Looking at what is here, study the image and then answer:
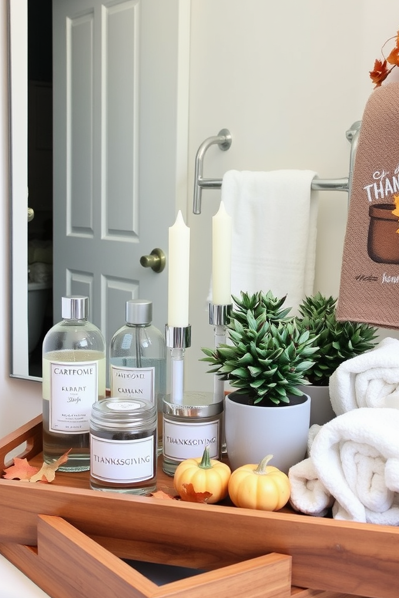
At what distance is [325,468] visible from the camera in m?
0.72

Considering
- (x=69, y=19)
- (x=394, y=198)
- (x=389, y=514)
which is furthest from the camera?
(x=69, y=19)

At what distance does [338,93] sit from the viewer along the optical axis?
3.22 ft

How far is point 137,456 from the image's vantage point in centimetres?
79

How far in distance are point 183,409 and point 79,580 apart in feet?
0.79

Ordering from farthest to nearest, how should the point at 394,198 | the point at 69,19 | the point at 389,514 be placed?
1. the point at 69,19
2. the point at 394,198
3. the point at 389,514

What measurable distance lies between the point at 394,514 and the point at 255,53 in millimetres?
688

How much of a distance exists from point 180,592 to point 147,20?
2.79ft

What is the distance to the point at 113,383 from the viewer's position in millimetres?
976

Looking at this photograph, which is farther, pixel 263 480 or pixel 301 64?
pixel 301 64

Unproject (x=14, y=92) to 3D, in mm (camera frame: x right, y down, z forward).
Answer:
(-305, -341, 1148)

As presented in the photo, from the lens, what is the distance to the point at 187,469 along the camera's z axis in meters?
0.79

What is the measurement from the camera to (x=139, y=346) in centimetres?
101

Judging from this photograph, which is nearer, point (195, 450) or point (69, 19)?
point (195, 450)

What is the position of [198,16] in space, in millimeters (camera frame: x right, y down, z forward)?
(-1, -439, 1078)

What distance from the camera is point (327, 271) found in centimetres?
102

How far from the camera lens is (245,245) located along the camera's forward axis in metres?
1.06

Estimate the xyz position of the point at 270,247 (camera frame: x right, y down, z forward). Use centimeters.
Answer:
(11, -8, 104)

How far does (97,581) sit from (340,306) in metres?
0.45

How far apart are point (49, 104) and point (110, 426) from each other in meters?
0.59

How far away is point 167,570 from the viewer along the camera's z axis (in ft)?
2.57

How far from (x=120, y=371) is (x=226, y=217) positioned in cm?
26

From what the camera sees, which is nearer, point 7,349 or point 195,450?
point 195,450
